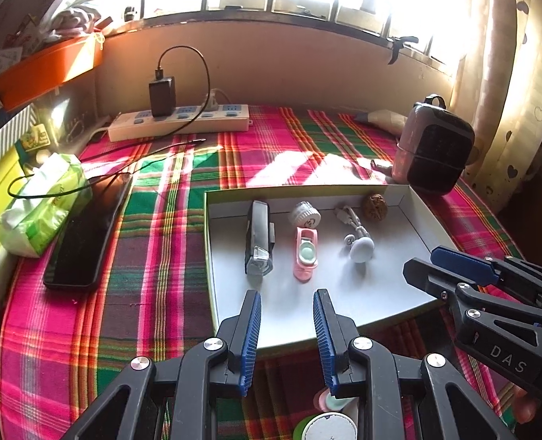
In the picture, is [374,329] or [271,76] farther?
[271,76]

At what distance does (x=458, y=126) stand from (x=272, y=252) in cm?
29.7

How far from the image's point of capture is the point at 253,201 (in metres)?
0.224

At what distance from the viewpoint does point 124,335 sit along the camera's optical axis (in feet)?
0.492

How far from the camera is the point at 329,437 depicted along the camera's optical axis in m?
0.093

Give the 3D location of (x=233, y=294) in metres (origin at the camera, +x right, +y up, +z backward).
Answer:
(-0.031, -0.058, -0.186)

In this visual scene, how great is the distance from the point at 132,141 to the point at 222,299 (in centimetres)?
32.8

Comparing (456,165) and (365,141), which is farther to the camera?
(365,141)

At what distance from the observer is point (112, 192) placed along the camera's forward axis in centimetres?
24.6

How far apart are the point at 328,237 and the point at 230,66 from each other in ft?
1.422

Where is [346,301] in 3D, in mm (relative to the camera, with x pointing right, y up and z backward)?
(63, -68, -190)

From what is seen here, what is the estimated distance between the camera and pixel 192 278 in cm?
19.3

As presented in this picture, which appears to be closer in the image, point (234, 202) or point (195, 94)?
point (234, 202)

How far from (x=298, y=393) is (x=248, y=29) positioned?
58.3cm

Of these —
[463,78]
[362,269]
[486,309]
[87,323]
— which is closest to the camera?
[486,309]

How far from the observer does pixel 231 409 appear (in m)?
0.125

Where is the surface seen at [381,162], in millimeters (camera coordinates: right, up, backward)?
(177, 96, -361)

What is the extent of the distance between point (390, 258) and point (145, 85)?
0.563 m

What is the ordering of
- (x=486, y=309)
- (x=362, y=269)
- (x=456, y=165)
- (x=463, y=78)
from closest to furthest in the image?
(x=486, y=309), (x=362, y=269), (x=456, y=165), (x=463, y=78)

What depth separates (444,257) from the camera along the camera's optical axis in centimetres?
14.9

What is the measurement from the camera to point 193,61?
0.425 meters

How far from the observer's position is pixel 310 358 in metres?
0.156

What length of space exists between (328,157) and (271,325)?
0.881 ft
